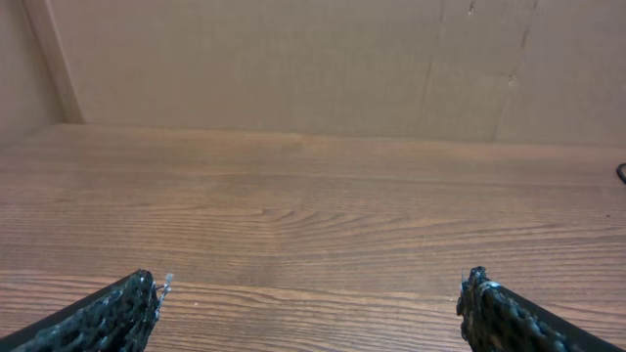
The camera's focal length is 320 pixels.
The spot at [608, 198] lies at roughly 0.44 meters from the camera.
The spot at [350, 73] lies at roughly 0.57 meters from the camera.
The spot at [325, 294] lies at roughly 0.29 meters from the camera.
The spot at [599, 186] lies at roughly 0.47 meters from the camera.
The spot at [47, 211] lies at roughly 0.40 meters from the camera.
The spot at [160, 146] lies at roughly 0.56 meters from the camera.
